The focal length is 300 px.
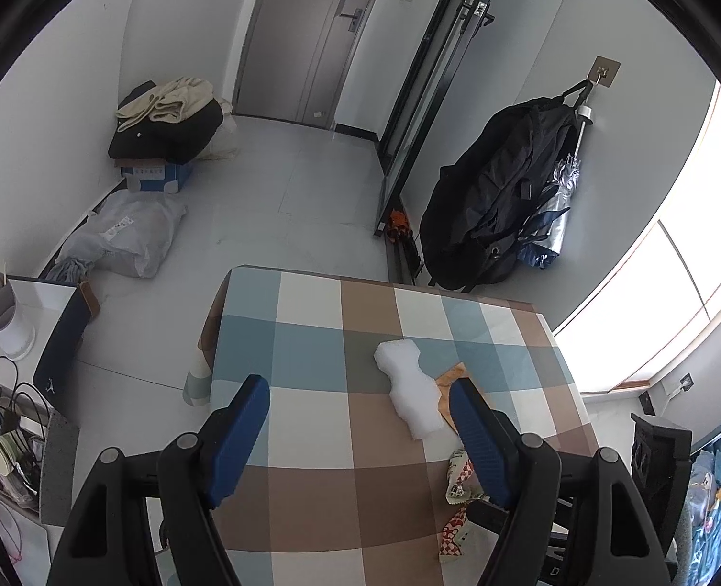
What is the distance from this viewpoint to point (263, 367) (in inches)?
8.80

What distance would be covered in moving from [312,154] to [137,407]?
162.7cm

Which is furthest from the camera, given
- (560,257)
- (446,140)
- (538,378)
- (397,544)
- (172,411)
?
(446,140)

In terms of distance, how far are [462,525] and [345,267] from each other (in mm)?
907

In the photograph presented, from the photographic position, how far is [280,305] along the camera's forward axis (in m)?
0.270

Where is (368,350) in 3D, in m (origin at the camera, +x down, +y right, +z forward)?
(0.053, 0.008, 0.269)

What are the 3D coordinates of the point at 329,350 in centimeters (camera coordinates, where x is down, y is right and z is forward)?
(5.1, -2.7, 25.5)

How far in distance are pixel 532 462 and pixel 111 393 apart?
77.0cm

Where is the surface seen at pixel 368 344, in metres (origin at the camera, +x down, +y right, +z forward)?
(0.049, 0.008, 0.274)

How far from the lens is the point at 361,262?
3.490ft

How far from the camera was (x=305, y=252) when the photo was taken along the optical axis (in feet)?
3.321

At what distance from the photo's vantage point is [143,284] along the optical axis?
69.1 cm

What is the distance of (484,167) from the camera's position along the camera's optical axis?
1.543 ft

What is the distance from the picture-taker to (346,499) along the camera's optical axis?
0.172 metres

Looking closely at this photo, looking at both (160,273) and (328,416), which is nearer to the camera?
(328,416)

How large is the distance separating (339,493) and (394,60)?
8.147ft

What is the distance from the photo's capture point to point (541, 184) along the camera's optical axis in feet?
1.419

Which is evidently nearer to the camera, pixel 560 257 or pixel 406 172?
pixel 560 257

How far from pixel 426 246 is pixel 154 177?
1096mm

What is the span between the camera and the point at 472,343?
0.318 m

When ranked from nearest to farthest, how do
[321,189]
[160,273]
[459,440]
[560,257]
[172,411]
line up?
[459,440]
[560,257]
[172,411]
[160,273]
[321,189]

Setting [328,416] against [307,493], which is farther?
[328,416]

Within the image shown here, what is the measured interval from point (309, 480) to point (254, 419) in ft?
0.391
